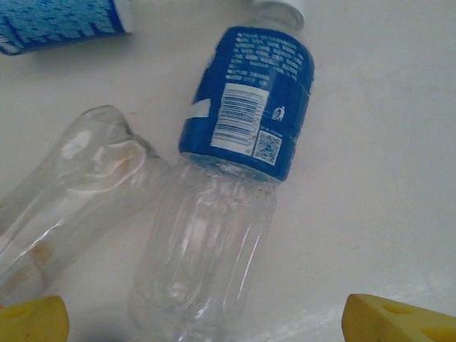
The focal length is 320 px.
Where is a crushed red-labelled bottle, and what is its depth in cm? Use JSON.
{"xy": [62, 210], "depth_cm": 16.5}
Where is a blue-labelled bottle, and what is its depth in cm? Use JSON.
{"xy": [223, 203], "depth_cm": 16.1}
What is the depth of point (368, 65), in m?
0.212
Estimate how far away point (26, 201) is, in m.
0.166
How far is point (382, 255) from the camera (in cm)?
21.0
